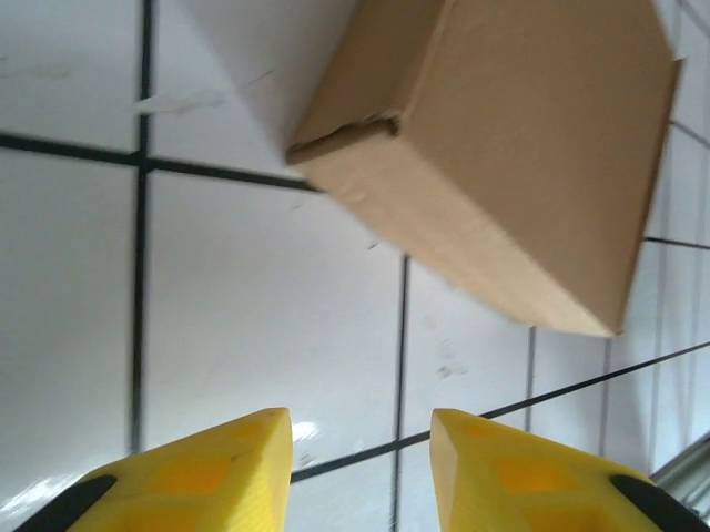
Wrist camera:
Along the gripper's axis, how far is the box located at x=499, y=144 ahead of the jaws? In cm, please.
6.8 centimetres
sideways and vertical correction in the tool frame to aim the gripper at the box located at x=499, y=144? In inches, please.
Right 1.7 inches; up 1.8 inches
